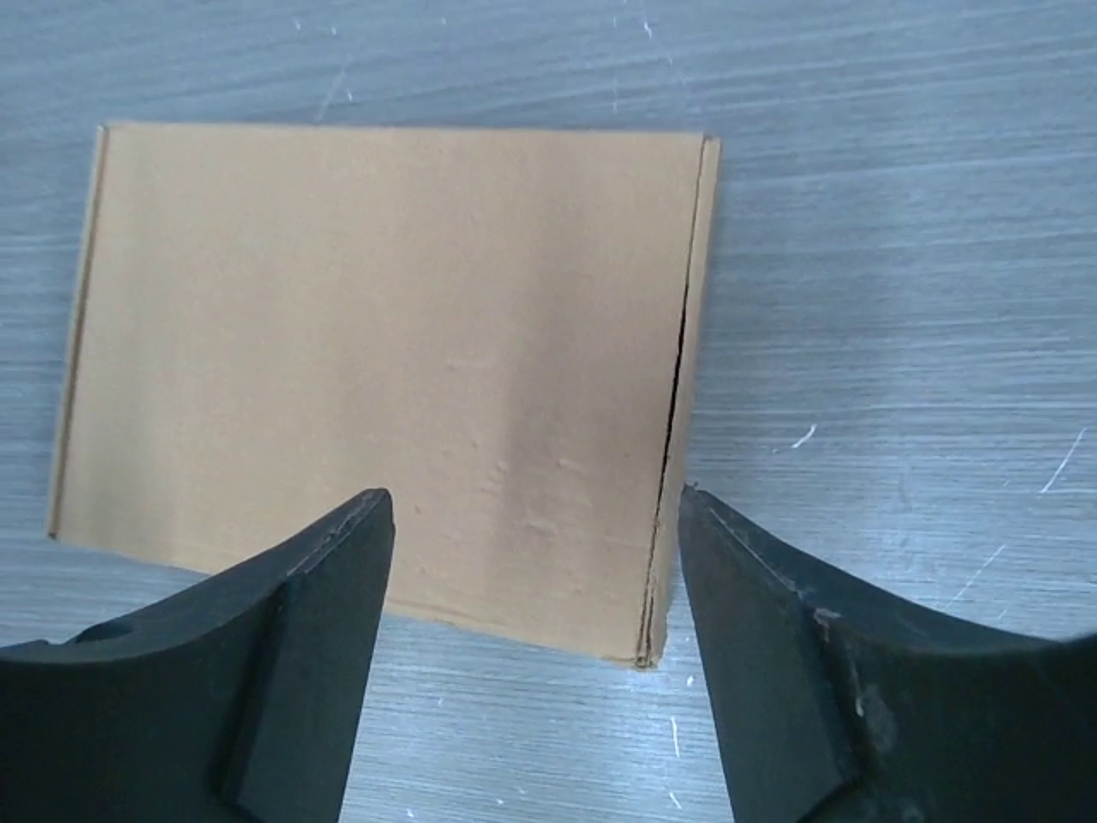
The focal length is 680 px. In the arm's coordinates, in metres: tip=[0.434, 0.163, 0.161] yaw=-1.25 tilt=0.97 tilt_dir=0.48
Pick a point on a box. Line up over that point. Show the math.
Box: at (436, 316)
Spot straight below the gripper: (590, 490)
Error right in the picture ≈ -0.056 m
Error up in the picture ≈ 0.064 m
Picture right, in the arm's axes = (cos(yaw), sin(yaw)) = (cos(-1.25), sin(-1.25)) = (0.315, -0.949)
Picture up, in the arm's axes = (-sin(yaw), cos(yaw)) = (0.949, 0.315)
Move = error right × picture right + error up × picture up = -0.056 × (0.315, -0.949) + 0.064 × (0.949, 0.315) = (0.043, 0.073) m
New position = tip + move = (0.434, 0.163) + (0.043, 0.073) = (0.477, 0.236) m
Distance to move = √(0.043² + 0.073²) = 0.085 m
Already lined up (within 0.02 m)? 0.085 ≥ 0.02, so no
